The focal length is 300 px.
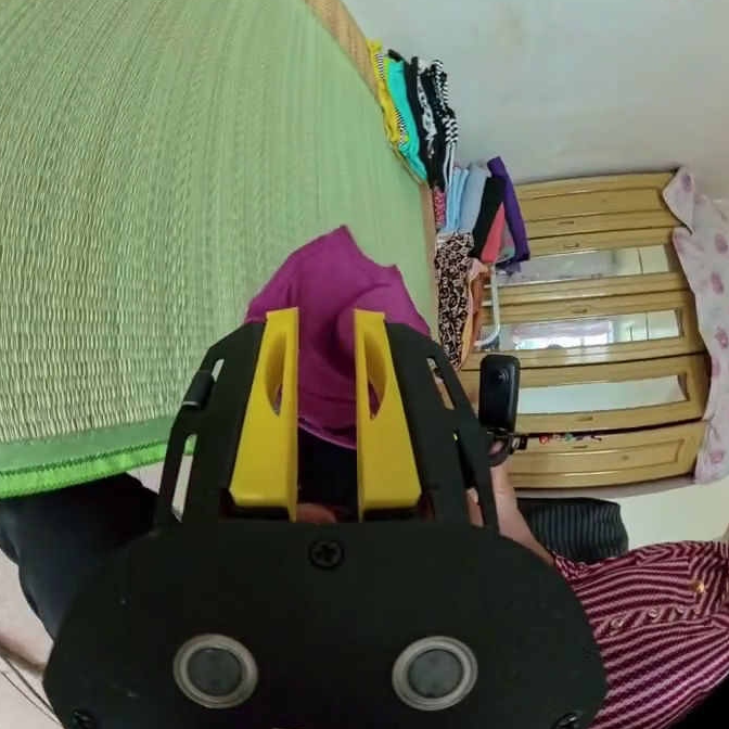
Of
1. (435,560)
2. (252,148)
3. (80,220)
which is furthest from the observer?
(252,148)

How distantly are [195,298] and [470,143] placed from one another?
1568 mm

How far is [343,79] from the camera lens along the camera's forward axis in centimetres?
47.3

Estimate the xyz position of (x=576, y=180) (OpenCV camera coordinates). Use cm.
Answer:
(135.1, -105.6, 140.8)

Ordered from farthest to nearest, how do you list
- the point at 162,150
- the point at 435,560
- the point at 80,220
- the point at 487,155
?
the point at 487,155
the point at 162,150
the point at 80,220
the point at 435,560

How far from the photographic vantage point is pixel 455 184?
3.959 ft

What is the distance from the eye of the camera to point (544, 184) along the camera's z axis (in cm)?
149.4

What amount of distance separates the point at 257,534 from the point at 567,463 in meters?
2.052

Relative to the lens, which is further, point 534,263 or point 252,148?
point 534,263

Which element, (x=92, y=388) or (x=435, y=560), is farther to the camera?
(x=92, y=388)

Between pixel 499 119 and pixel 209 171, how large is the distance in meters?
1.424

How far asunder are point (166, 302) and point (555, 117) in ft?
5.494

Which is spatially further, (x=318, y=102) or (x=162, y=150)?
(x=318, y=102)

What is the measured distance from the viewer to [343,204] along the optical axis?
0.464 meters

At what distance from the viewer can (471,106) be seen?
0.952m

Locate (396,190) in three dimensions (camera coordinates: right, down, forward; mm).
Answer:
(98, -473, 752)

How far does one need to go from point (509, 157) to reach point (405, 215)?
1075 millimetres

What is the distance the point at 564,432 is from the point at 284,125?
6.259ft

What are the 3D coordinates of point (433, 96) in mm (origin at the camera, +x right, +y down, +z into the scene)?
(223, -744, 642)

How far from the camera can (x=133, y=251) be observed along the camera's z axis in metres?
0.170

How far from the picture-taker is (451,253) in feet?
4.111

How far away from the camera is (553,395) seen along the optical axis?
163.1 cm

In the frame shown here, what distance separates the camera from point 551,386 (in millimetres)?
1642
